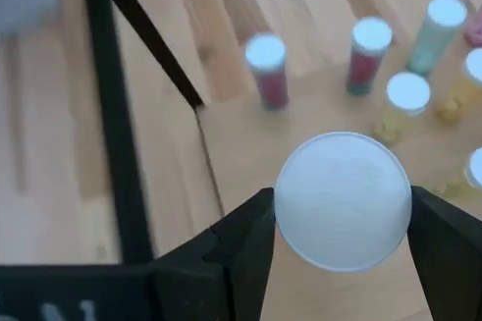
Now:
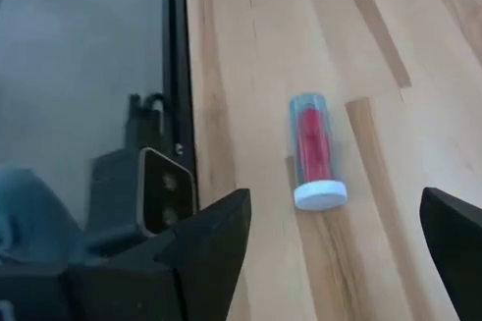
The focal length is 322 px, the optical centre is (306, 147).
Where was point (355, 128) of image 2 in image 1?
out of view
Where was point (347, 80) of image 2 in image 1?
out of view
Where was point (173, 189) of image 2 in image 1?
out of view
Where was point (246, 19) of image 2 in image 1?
out of view
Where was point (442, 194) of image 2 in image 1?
on the gripper
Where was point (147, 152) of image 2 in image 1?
out of view
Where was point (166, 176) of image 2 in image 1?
out of view
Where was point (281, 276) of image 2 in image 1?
out of view
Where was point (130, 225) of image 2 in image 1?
out of view
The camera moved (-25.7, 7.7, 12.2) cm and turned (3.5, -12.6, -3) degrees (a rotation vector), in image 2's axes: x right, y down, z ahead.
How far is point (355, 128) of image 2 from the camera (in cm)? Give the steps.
Match in image 1: out of view, so can't triangulate
Depth ≈ 19.4 cm
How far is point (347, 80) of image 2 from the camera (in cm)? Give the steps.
Match in image 1: out of view, so can't triangulate
Depth ≈ 20.9 cm
